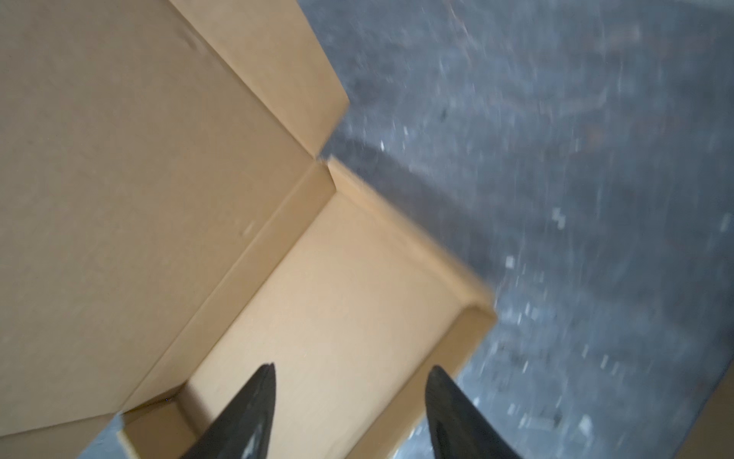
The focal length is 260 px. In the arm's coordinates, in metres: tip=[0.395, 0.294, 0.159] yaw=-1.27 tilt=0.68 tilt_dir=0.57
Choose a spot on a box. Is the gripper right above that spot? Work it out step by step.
Box: at (200, 255)
Spot straight below the gripper: (380, 319)
Offset right in the picture ≈ -0.120 m
Offset up in the picture ≈ 0.050 m
Picture right, in the arm's axes = (cos(yaw), sin(yaw)) = (cos(-1.27), sin(-1.27)) = (0.296, -0.955)
Picture up, in the arm's axes = (-sin(yaw), cos(yaw)) = (0.955, 0.296)
Move = offset right · picture right + offset up · picture up = -0.120 · (0.296, -0.955) + 0.050 · (0.955, 0.296) = (0.012, 0.129) m
Target = tip + move = (0.395, 0.294) + (0.012, 0.129) = (0.407, 0.423) m
Length of the move = √(0.012² + 0.129²) = 0.130 m
Lined up (within 0.02 m)? 0.130 ≥ 0.02, so no
